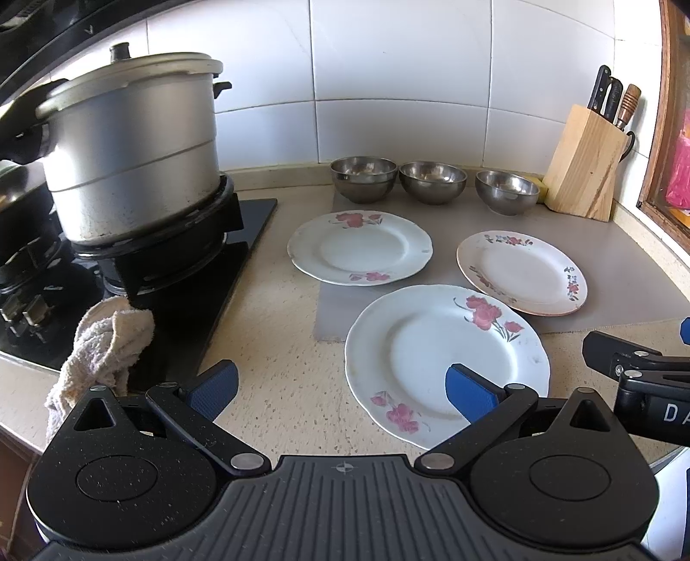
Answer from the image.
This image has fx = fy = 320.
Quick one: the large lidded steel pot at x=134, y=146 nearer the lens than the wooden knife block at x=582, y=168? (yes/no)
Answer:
yes
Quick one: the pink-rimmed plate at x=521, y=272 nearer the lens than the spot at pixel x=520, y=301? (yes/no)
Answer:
no
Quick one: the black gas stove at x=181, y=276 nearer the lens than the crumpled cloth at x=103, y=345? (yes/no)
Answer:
no
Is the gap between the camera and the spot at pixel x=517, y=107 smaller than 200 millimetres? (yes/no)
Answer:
no
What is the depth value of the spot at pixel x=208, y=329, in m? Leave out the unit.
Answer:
0.296
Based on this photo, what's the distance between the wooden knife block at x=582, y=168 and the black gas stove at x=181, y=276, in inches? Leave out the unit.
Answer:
26.0
